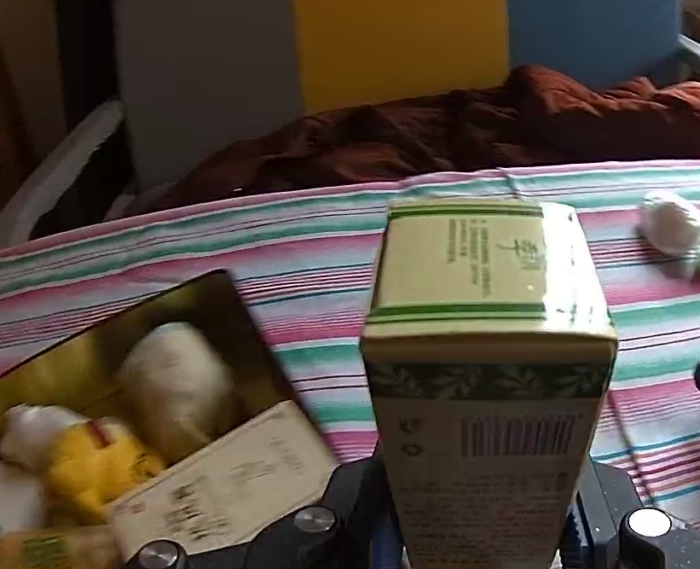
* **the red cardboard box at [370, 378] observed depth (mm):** Not in frame.
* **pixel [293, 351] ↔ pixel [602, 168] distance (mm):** 341
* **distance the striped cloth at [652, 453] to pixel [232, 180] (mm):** 587
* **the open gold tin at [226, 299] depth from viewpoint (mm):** 315
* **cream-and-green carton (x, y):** [487, 367]
